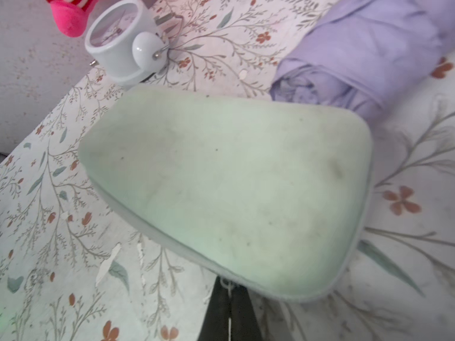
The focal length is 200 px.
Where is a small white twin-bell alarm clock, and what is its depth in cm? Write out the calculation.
Location: (126, 42)
Opposite edges: (99, 63), (155, 24)
Span in pixels = sqrt((155 - 99)**2 + (63 - 24)**2) = 68 px
True span ~ 7.5 cm
Depth = focal length * true span / span in pixels = 200 * 7.5 / 68 = 22.1 cm
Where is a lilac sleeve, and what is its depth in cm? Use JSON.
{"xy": [373, 47], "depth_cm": 9.2}
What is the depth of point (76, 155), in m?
0.237
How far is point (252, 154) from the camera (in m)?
0.095
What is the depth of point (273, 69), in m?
0.166
